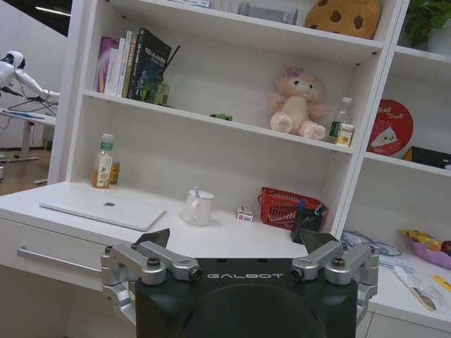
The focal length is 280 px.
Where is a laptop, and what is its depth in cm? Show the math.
Pixel: (103, 207)
Opposite edges: (58, 196), (158, 219)
Span in pixels = √((158 − 58)² + (219 − 196)²) = 103 px
Physical span ≈ 31.0 cm
Depth = focal length × physical span ÷ span in pixels = 280 × 31.0 ÷ 103 = 84.3 cm
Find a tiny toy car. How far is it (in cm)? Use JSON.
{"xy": [221, 116], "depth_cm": 99.2}
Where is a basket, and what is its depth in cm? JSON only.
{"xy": [283, 207], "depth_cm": 101.3}
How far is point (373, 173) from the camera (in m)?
1.147
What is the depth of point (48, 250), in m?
0.680
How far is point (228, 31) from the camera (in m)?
1.009
